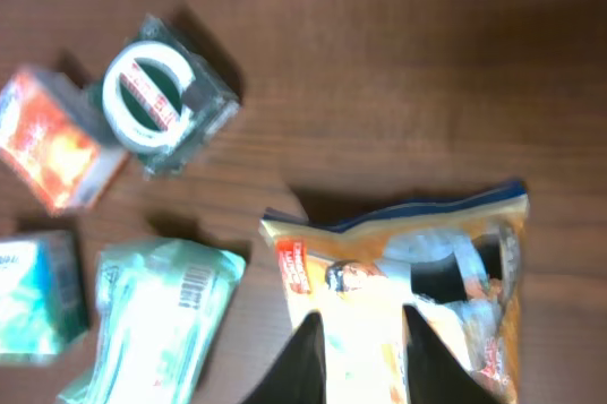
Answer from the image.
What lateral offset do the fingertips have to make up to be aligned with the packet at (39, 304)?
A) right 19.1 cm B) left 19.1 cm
B
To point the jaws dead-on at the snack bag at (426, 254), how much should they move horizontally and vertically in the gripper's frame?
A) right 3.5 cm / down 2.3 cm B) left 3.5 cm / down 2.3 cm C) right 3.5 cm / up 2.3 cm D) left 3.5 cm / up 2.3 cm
A
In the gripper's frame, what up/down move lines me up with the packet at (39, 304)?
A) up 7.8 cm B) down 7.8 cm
B
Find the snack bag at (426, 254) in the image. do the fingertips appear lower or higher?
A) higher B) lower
B
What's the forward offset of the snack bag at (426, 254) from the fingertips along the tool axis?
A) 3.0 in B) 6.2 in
A
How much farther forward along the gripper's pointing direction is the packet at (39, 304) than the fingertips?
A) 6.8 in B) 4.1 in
B
